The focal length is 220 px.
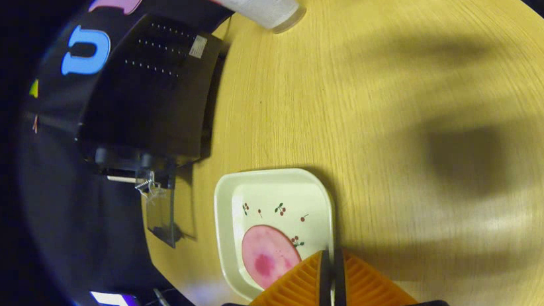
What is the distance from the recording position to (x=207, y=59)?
299 millimetres

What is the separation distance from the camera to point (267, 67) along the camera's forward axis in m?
0.231

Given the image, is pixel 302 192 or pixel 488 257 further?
pixel 302 192

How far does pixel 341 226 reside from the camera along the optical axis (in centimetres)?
14.2

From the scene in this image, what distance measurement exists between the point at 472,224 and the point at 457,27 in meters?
0.165

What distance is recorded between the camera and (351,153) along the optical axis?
0.144 m

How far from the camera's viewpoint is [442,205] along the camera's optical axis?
0.093m

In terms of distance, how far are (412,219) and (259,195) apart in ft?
0.449

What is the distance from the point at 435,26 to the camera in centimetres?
10.3

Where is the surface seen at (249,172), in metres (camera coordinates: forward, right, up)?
(0.197, -0.021, -0.020)

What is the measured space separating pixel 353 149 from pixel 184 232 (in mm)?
353

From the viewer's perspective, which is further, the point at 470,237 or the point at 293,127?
the point at 293,127

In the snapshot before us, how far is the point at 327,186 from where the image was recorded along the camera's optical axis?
154 millimetres

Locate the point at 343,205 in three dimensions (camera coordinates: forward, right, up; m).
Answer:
(0.143, 0.050, -0.043)

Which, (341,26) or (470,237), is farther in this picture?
(341,26)

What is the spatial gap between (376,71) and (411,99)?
40 millimetres

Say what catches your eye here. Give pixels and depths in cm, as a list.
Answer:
- cream square plate [272,198]: 19.0 cm
- round wooden table [431,119]: 10.5 cm
- black toaster oven [157,96]: 24.6 cm

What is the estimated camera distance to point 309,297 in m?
0.079
